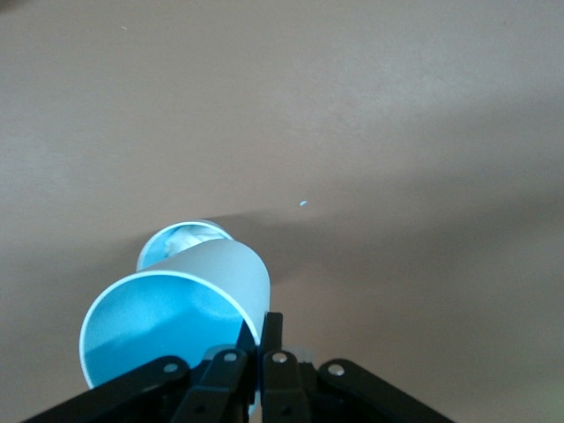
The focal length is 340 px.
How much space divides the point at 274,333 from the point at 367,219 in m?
0.23

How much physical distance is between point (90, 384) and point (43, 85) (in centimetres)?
26.7

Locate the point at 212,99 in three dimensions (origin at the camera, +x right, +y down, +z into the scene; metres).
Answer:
(-0.066, -0.106, 0.312)

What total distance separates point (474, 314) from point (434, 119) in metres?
0.23

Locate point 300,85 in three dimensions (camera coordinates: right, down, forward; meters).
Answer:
(0.015, -0.123, 0.323)

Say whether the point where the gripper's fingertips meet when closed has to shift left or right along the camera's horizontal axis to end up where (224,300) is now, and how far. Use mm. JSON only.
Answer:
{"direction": "left", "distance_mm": 28}

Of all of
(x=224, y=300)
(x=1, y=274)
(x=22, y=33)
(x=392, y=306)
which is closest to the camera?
(x=224, y=300)

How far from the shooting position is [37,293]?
0.31 m

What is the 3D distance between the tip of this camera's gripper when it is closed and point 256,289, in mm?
26

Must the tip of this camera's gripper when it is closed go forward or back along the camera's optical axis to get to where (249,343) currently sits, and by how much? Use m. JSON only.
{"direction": "back", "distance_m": 0.031}

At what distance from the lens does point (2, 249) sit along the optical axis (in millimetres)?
301

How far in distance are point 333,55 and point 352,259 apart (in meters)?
0.20

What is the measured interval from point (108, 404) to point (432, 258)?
34.7 centimetres

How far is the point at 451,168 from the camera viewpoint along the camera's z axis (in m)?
0.36

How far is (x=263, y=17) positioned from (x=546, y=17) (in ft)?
0.97

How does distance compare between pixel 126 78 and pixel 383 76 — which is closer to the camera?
pixel 126 78

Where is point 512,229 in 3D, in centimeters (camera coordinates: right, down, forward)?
(25.7, 1.6, 38.2)

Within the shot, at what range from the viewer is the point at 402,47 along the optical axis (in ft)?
1.10

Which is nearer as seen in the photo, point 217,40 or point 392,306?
point 217,40

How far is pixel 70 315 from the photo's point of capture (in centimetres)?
31.8

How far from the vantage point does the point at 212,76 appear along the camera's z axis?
12.19 inches

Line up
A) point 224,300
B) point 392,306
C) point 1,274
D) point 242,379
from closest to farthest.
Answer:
point 242,379, point 224,300, point 1,274, point 392,306

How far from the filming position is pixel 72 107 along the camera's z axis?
29.5 centimetres

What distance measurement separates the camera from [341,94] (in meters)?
0.33

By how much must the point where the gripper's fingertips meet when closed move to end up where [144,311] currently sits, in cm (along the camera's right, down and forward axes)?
(-6.1, -1.3, 1.0)

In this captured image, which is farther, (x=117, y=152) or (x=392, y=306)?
(x=392, y=306)

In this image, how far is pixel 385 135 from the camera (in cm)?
34.3
